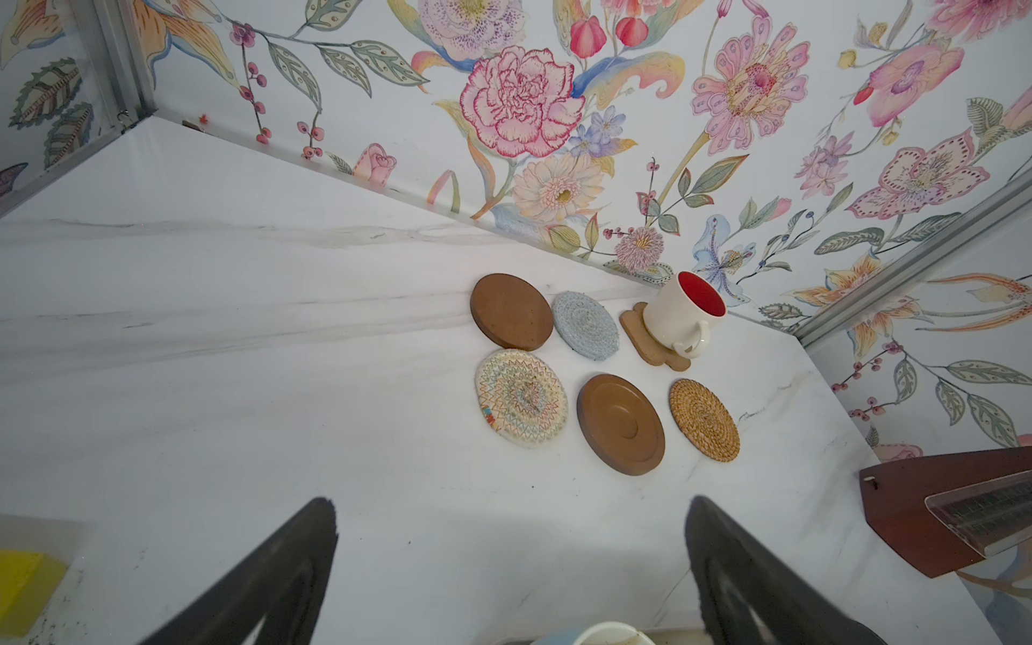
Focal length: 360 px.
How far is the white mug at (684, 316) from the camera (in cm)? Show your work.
Real size ≈ 11.0 cm
Edge pixels: (661, 343), (711, 286)
Size in pixels = √((711 − 661)² + (343 − 286)²) = 76 px
Depth = focal length × real size / size in pixels = 360 × 11.0 / 76 = 52.1 cm
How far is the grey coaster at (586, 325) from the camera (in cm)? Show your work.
Real size ≈ 10.3 cm
Edge pixels: (557, 295), (612, 354)
Size in pixels = √((612 − 557)² + (354 − 295)²) = 81 px
Depth = focal length × real size / size in pixels = 360 × 10.3 / 81 = 45.8 cm
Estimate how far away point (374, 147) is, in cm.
49.6
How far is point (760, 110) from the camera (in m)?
0.495
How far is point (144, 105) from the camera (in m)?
0.436
